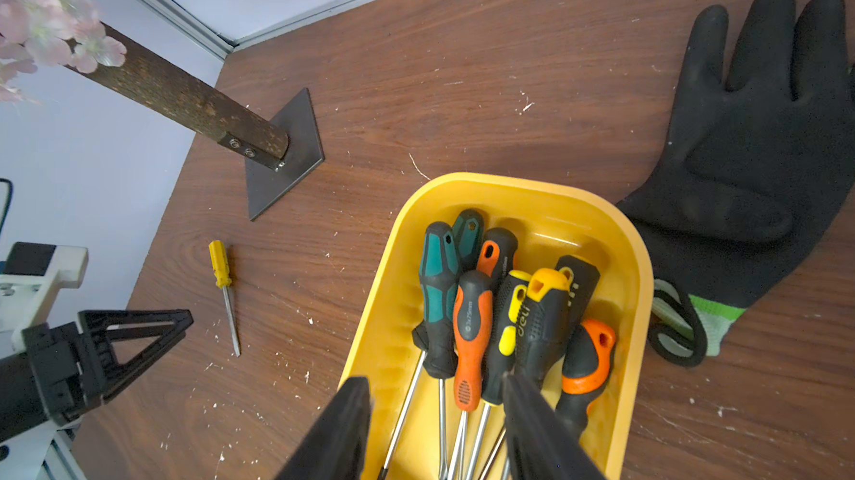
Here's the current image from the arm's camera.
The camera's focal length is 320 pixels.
- From the wrist camera, does the black glove near (744, 161) show up left or right of the gripper?
- Right
- Looking down the gripper's axis, how far ahead of the tips is the black glove near (744, 161)?
- 12.8 centimetres
- If I want the jaws centered on the black glove near (744, 161) vertically in the wrist view, how far up or down do I go?
- Up by 2.6 centimetres
